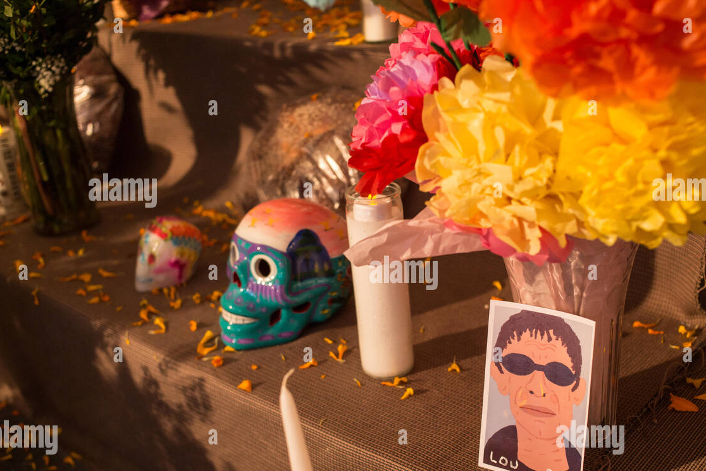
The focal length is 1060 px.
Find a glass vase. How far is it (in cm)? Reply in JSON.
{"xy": [584, 299], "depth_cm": 99.8}
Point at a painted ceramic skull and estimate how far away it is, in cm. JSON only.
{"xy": [283, 273], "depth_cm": 130.0}
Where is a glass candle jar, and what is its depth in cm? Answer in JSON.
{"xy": [379, 293], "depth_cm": 120.6}
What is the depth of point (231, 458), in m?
1.316
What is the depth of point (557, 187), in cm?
84.3
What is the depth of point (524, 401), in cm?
104.4
